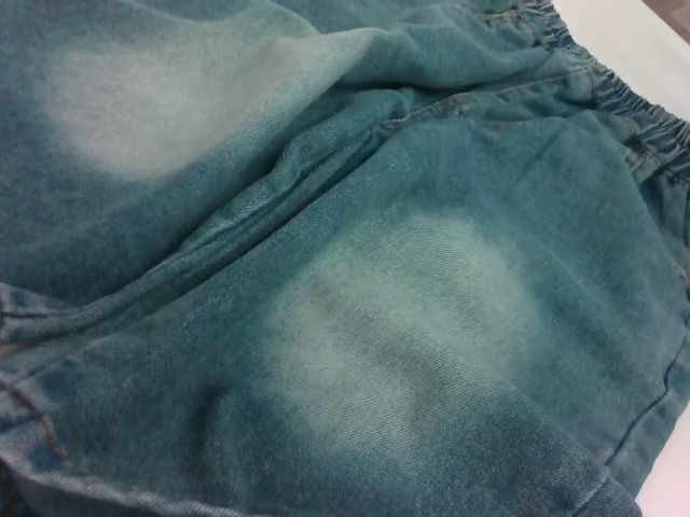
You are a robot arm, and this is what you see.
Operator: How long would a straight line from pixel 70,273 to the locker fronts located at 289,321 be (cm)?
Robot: This photo doesn't show any locker fronts.
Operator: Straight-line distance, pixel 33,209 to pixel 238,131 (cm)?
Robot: My estimate is 8.5cm.
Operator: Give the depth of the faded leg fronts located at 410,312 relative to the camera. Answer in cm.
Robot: It's 28.4cm away.
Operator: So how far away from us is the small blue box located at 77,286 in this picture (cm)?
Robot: This photo doesn't show any small blue box.
